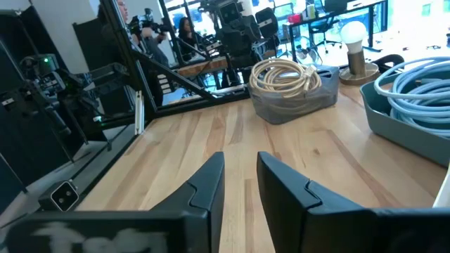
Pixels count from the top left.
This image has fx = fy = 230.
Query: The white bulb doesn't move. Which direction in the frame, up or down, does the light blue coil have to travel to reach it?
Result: up
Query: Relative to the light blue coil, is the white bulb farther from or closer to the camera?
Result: farther
